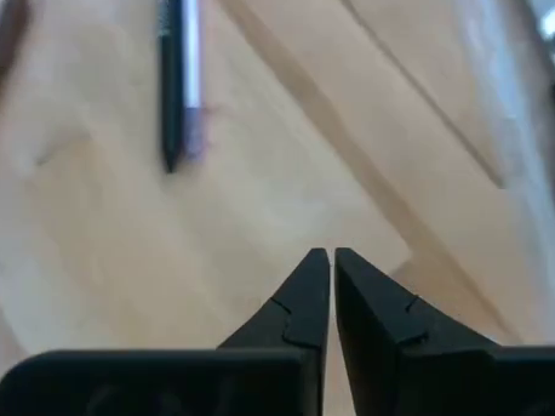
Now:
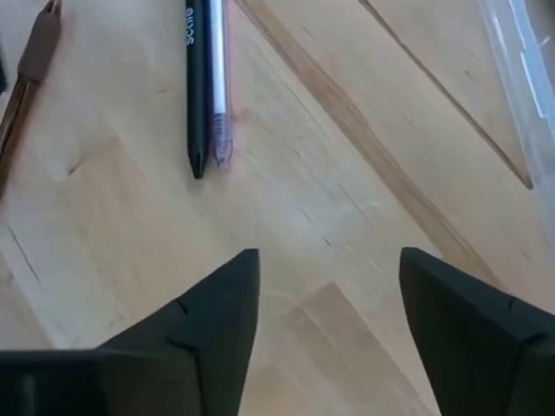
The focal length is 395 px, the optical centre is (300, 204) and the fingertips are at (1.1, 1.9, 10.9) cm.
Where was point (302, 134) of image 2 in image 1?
[276, 129]
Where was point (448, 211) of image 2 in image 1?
[420, 209]
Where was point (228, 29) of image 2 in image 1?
[203, 21]
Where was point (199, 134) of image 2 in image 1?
[171, 128]
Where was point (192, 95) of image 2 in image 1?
[165, 88]
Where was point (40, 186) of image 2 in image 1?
[6, 178]
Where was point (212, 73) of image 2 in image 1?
[185, 66]
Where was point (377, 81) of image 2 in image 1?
[352, 78]
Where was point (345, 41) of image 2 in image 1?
[322, 37]
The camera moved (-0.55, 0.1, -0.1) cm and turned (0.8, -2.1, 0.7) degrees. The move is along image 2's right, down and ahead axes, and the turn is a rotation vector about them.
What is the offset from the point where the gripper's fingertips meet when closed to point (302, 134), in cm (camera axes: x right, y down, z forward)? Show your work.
Same point in image 1: (276, 129)
Lens distortion: small, but there's too little parallax to triangulate reliably
Depth by eye ≈ 17.8 cm
Right of the camera = (x − centre x) × depth ÷ focal length = (302 − 300) × 17.8 ÷ 395 = 0.1 cm
Down from the camera = (y − centre y) × depth ÷ focal length = (134 − 204) × 17.8 ÷ 395 = -3.2 cm
Offset = (right, down, depth) − fingertips = (0.1, -3.2, 17.8) − (1.1, 1.9, 10.9) = (-1.0, -5.1, 6.9) cm
Is that point where the fingertips would close? no
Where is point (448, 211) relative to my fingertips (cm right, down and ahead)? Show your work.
Same point in image 1: (420, 209)
Lens distortion: small
With the camera's turn undone = (420, 209) rotated by (-0.8, 2.1, -0.7) degrees = (436, 213)
Shift in x = 436 − 448 = -12 px
Pixels from centre = 436 − 300 = 136 px
Depth = (focal length × move right − pixels from centre × move ahead) ÷ shift = (395 × (-0.55) − 136 × (-0.1)) ÷ (-12) = (-217.25 − (-13.6)) ÷ (-12) = -203.65 ÷ (-12) = 17.0 cm
Right of the camera = (x − centre x) × depth ÷ focal length = (448 − 300) × 17.0 ÷ 395 = 6.4 cm
Down from the camera = (y − centre y) × depth ÷ focal length = (211 − 204) × 17.0 ÷ 395 = 0.3 cm
Offset = (right, down, depth) − fingertips = (6.4, 0.3, 17.0) − (1.1, 1.9, 10.9) = (5.3, -1.6, 6.1) cm
Is that point where the fingertips would close? no
